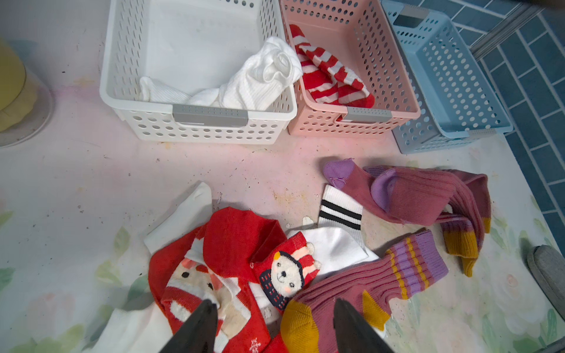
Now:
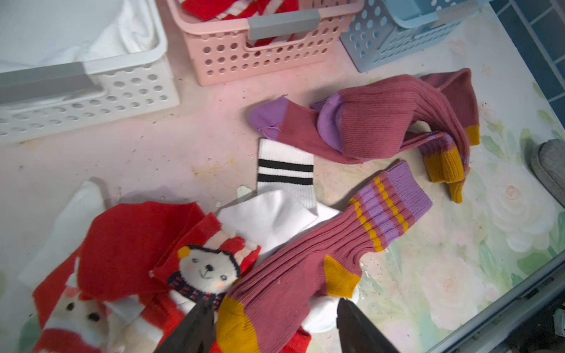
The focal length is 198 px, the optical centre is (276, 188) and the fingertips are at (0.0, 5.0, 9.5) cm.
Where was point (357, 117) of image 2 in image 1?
[407, 190]
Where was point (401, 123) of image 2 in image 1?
[440, 203]
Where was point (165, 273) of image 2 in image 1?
[262, 268]
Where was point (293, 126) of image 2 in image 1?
[355, 182]
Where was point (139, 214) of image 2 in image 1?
[243, 218]
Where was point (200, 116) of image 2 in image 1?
[285, 155]
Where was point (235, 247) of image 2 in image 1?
[307, 263]
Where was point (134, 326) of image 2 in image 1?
[232, 303]
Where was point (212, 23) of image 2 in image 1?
[325, 105]
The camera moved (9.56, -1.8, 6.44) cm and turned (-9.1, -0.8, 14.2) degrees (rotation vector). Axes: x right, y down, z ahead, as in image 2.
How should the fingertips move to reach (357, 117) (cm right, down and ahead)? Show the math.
Same point in image 1: (407, 190)
Lens distortion: small
Without the rotation = (407, 190) rotated by (9.1, 0.8, -14.2) degrees = (407, 125)
Shift in x = 407 - 357 = 50 px
Pixels from centre = 407 - 276 = 131 px
Depth = (focal length * move right - pixels from centre * move ahead) / shift = (198 * 9.56 - 131 * 6.44) / 50 = (1892.88 - 843.64) / 50 = 1049.24 / 50 = 21.0 cm
Right of the camera ≈ 8.7 cm
Down from the camera ≈ -7.1 cm
Offset = (right, down, depth) - fingertips = (8.7, -7.1, 21.0) - (0.0, 5.0, 9.5) = (8.7, -12.1, 11.5) cm
Would closing now pinch that exact spot? no
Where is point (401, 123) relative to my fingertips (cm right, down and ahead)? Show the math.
Same point in image 1: (440, 203)
Lens distortion: small
Without the rotation = (440, 203) rotated by (9.1, 0.8, -14.2) degrees = (442, 129)
Shift in x = 442 - 401 = 41 px
Pixels from centre = 442 - 276 = 166 px
Depth = (focal length * move right - pixels from centre * move ahead) / shift = (198 * 9.56 - 166 * 6.44) / 41 = (1892.88 - 1069.04) / 41 = 823.84 / 41 = 20.1 cm
Right of the camera ≈ 12.8 cm
Down from the camera ≈ -6.2 cm
Offset = (right, down, depth) - fingertips = (12.8, -6.2, 20.1) - (0.0, 5.0, 9.5) = (12.8, -11.2, 10.6) cm
Would closing now pinch that exact spot? no
